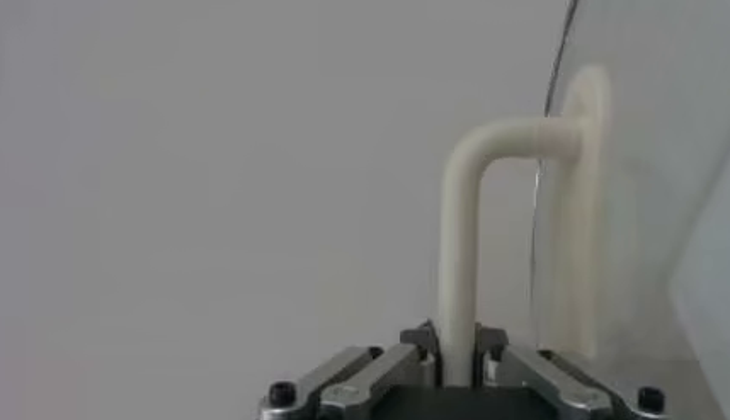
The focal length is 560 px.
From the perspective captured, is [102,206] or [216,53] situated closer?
[216,53]

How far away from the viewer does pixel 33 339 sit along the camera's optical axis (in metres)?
0.676

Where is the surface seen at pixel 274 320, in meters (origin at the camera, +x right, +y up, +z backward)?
(-0.098, -0.123, -0.642)

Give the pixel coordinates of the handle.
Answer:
(461,230)

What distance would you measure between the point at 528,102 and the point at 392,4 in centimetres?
15.7

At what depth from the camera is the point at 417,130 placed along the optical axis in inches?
21.84

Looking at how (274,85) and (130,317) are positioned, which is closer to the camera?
(274,85)

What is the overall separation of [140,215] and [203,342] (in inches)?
6.21

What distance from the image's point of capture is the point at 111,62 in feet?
1.813

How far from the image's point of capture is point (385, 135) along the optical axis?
1.848 feet

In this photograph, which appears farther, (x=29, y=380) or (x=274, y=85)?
(x=29, y=380)

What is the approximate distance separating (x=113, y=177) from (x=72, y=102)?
0.081 meters

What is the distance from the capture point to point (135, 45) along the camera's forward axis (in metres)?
0.542

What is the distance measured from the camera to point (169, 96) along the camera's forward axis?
56.3 cm

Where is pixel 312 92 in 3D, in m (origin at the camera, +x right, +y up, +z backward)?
(-0.050, 0.114, -0.551)

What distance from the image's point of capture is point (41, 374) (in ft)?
2.269

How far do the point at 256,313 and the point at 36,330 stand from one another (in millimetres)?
248

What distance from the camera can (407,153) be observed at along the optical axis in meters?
0.569
